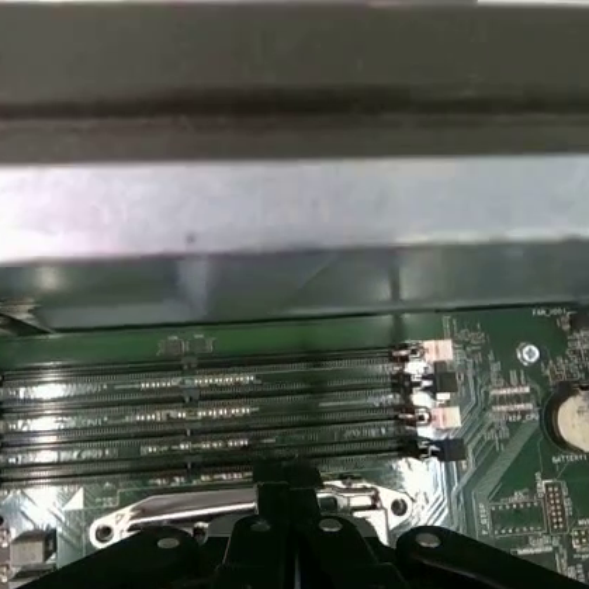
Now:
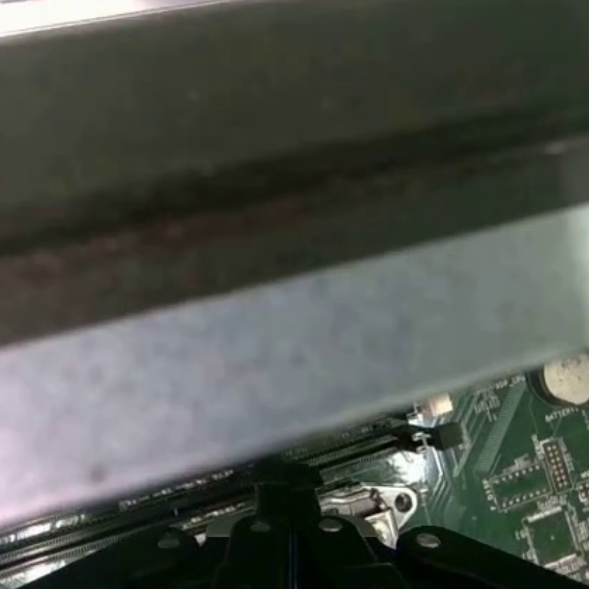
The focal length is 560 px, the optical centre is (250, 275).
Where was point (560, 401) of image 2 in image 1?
[569, 446]
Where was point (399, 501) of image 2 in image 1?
[396, 505]
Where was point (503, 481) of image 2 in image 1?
[500, 509]
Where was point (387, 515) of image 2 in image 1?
[382, 514]
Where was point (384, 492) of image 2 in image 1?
[383, 493]
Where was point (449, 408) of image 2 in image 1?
[457, 423]
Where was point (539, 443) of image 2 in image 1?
[541, 481]
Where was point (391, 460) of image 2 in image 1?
[395, 464]
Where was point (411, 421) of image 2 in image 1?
[420, 429]
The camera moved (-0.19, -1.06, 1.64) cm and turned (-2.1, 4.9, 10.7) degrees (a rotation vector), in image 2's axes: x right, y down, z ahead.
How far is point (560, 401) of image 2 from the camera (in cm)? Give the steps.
Same point in image 1: (569, 446)
Lens distortion: small
With the camera's turn undone = (569, 446) rotated by (2.1, -4.9, -10.7) degrees = (529, 362)
Shift in y = 362 − 401 = -39 px
Pixels from centre = 362 − 275 = 87 px
Depth = (focal length × move down − pixels from centre × move ahead) ÷ shift = (560 × (-1.06) − 87 × 1.64) ÷ (-39) = (-593.6 − 142.68) ÷ (-39) = -736.28 ÷ (-39) = 18.9 cm
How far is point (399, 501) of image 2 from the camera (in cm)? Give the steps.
Same point in image 1: (396, 505)
Lens distortion: small
With the camera's turn undone = (396, 505) rotated by (2.1, -4.9, -10.7) degrees = (381, 451)
Shift in y = 451 − 501 = -50 px
Pixels from centre = 451 − 275 = 176 px
Depth = (focal length × move down − pixels from centre × move ahead) ÷ shift = (560 × (-1.06) − 176 × 1.64) ÷ (-50) = (-593.6 − 288.64) ÷ (-50) = -882.24 ÷ (-50) = 17.6 cm
